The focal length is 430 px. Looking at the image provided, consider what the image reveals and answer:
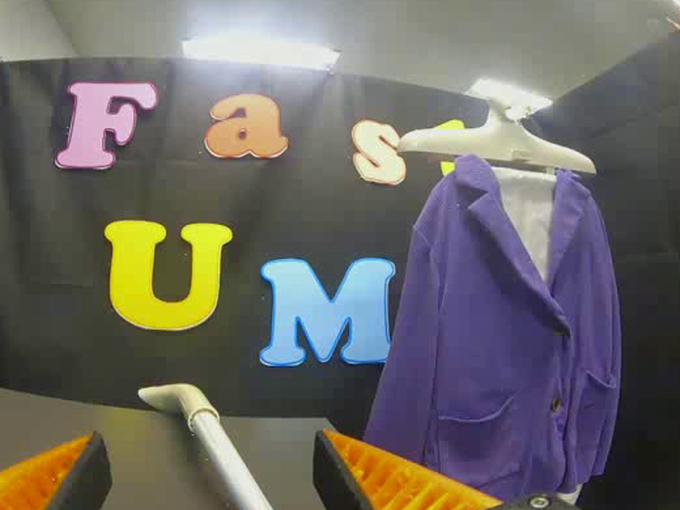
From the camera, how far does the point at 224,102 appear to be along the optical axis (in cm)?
109.4

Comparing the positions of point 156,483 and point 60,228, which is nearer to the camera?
point 156,483

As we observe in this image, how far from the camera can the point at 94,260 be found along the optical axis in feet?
2.91

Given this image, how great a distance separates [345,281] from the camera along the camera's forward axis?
109.2cm

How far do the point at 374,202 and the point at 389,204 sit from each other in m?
0.04

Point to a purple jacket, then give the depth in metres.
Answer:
(510,347), 0.525 metres

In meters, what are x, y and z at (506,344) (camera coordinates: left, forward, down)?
(-0.226, 0.525, 0.128)

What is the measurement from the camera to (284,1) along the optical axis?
6.937 ft

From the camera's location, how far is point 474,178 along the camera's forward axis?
1.872 feet

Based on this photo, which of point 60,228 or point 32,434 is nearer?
point 32,434

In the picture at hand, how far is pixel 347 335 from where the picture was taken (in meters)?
1.06

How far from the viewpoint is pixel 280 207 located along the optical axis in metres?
1.08

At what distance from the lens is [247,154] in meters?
1.09

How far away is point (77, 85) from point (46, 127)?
17.7cm

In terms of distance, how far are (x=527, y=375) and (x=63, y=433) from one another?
57.6cm

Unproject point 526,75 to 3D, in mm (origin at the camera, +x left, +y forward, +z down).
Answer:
(-1644, 2988, -1609)

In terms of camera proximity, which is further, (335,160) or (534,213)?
(335,160)

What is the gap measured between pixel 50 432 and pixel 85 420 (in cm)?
6.2

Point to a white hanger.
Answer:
(494, 144)
